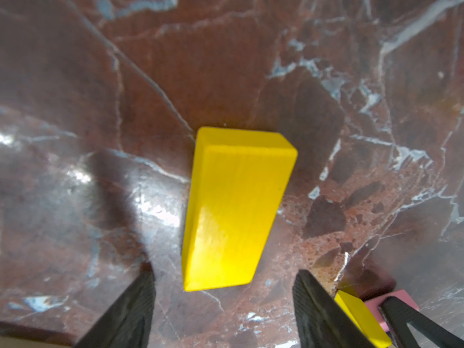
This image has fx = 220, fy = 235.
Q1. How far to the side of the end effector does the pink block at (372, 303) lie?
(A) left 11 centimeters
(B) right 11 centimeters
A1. (B)

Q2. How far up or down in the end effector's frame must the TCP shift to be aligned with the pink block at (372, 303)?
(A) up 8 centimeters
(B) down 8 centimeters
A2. (B)

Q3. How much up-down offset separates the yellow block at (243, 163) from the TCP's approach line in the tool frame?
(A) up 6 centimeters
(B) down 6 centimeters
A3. (A)

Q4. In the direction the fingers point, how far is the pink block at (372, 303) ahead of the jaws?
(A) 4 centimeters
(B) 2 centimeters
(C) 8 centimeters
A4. (A)

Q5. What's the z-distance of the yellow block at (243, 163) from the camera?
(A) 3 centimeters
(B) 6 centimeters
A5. (B)

